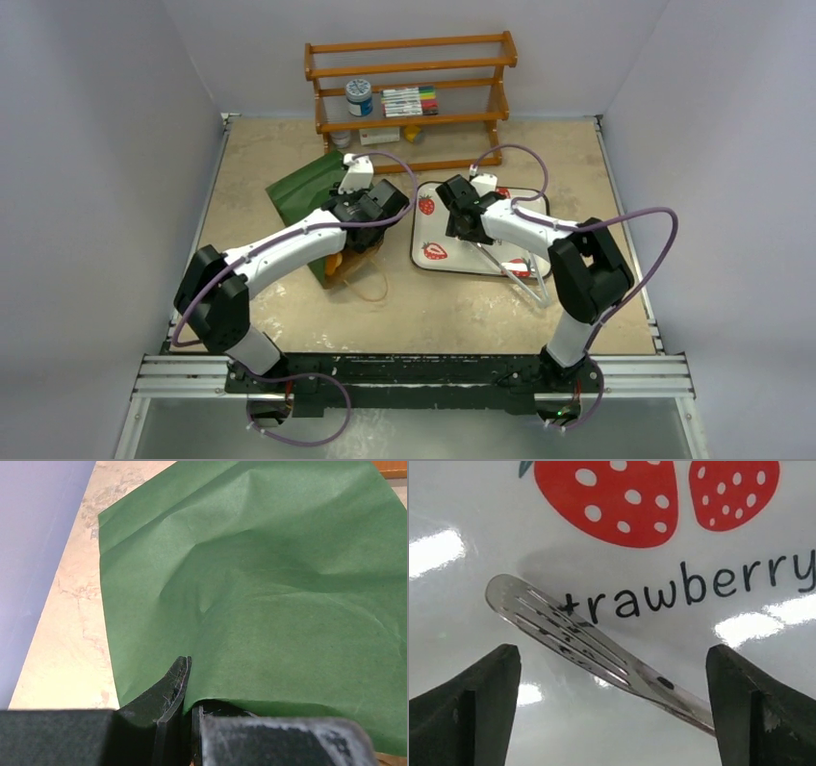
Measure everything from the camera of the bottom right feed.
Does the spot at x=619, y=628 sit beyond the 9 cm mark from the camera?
yep
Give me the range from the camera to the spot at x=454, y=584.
Roughly 17.0 cm from the viewpoint.
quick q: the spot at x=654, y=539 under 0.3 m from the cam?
yep
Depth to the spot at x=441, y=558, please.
That's 16.7 cm.
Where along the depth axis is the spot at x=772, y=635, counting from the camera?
Somewhere near 18.4 cm.
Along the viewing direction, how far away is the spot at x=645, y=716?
About 19.2 cm.
